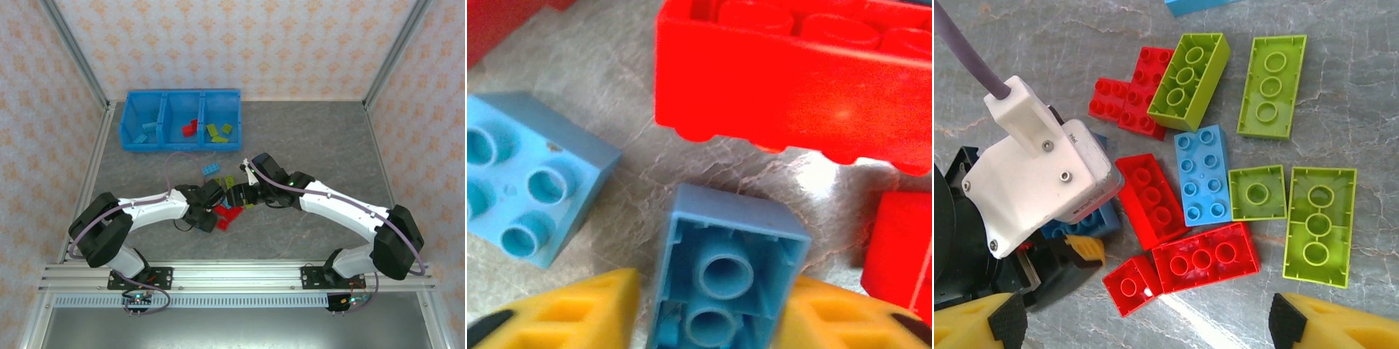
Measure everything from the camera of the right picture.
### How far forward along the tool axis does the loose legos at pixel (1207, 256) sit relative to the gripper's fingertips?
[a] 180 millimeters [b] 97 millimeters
b

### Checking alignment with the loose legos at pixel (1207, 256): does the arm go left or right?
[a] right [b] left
a

